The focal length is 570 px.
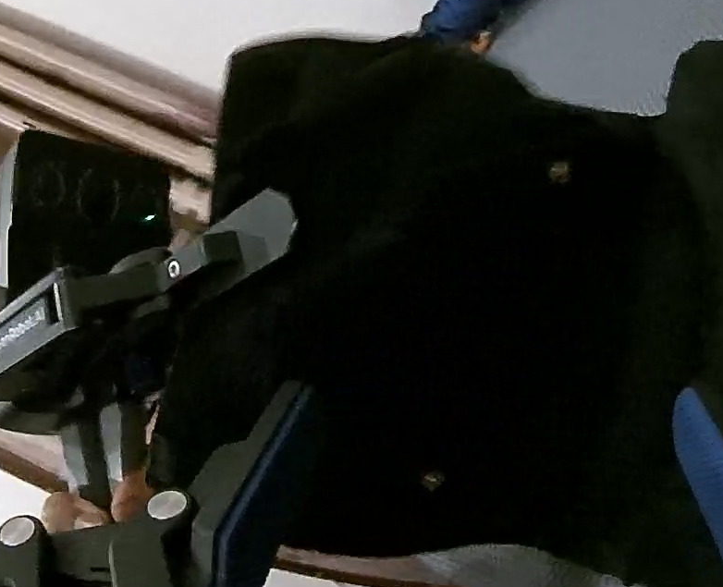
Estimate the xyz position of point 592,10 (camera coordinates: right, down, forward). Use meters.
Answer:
(0.177, -0.227, 0.391)

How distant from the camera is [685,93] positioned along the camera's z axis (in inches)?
8.36

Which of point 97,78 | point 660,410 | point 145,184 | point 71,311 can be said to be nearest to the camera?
point 71,311

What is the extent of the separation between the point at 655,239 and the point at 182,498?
18.9 centimetres

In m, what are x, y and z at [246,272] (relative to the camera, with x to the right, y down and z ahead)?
(-0.030, -0.005, 0.147)

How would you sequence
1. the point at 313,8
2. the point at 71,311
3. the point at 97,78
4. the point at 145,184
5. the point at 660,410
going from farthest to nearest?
1. the point at 97,78
2. the point at 313,8
3. the point at 145,184
4. the point at 660,410
5. the point at 71,311

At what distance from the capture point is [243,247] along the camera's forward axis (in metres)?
0.147

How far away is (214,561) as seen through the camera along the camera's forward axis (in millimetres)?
78

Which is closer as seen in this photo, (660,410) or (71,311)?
(71,311)

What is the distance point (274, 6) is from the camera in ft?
2.898

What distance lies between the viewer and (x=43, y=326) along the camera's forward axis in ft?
0.451

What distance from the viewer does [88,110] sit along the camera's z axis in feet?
3.655

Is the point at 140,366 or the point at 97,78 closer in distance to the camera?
the point at 140,366

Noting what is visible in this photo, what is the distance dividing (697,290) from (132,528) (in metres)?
0.196

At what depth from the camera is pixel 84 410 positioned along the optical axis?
202mm

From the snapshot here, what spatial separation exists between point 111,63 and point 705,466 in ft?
4.493

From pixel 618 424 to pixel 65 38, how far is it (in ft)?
4.586

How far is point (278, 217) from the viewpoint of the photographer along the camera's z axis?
5.79 inches

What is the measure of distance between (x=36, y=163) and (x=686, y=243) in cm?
26.1

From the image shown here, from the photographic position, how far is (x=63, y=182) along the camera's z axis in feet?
0.698

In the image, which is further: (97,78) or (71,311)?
(97,78)

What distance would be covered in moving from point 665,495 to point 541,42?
43.5 centimetres

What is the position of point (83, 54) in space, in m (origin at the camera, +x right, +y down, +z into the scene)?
(-0.673, -0.516, 1.133)
